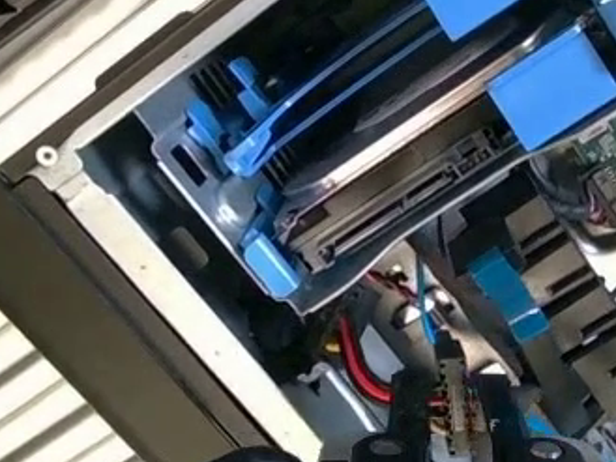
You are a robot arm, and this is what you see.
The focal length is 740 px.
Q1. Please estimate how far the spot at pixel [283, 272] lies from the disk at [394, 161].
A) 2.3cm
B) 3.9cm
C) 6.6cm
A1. B

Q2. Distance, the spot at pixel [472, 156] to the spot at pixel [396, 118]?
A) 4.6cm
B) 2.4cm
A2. B

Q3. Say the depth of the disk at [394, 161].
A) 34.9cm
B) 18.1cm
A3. B

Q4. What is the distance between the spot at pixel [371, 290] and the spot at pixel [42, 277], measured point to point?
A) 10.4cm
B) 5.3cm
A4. A

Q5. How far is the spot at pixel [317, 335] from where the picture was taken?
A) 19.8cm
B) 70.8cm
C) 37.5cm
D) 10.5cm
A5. A

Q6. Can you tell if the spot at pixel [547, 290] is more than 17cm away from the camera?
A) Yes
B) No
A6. A

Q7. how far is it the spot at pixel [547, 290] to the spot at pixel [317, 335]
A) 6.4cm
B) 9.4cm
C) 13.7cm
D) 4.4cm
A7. B

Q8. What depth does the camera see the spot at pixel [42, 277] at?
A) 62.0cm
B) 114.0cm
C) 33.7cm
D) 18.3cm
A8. D

